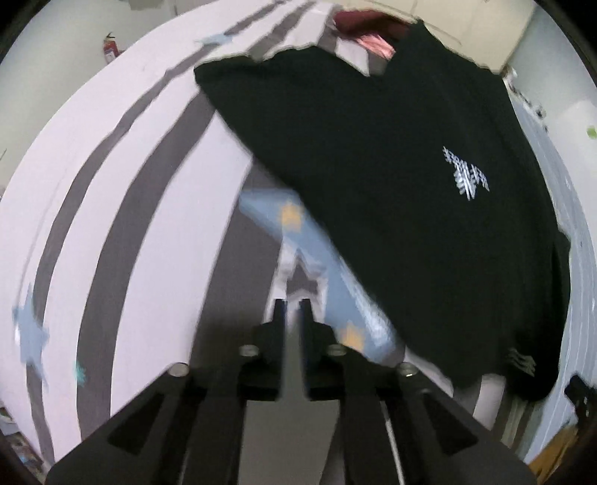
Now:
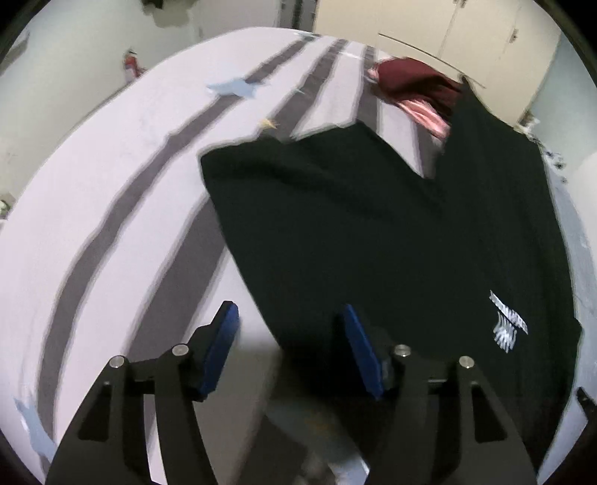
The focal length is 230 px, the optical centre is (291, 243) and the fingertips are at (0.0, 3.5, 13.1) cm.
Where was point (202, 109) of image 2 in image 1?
[191, 53]
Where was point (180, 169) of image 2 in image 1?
[177, 83]
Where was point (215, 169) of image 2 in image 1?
[205, 75]
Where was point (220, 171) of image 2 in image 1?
[209, 75]
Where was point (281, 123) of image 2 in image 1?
[253, 53]
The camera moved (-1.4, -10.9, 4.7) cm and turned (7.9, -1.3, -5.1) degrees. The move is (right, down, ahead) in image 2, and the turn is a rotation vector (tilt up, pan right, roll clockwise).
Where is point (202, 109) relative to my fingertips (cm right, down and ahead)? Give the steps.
Match in image 1: (191, 53)
Lens distortion: too large to triangulate
Depth by eye ≈ 24.2 cm
Right of the camera ≈ -11.5 cm
Down from the camera ≈ -17.2 cm
Offset = (right, down, depth) - fingertips = (-11.5, -17.2, 24.2) - (0.0, 3.5, 13.1) = (-11.5, -20.7, 11.1) cm
Between the fingers? no
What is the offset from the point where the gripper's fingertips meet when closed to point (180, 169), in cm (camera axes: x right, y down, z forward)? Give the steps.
Match in image 1: (177, 83)
Lens distortion: too large to triangulate
Depth by eye ≈ 18.8 cm
Right of the camera ≈ -10.4 cm
Down from the camera ≈ -6.9 cm
Offset = (right, down, depth) - fingertips = (-10.4, -6.9, 18.8) - (0.0, 3.5, 13.1) = (-10.4, -10.4, 5.7) cm
Between the fingers? no
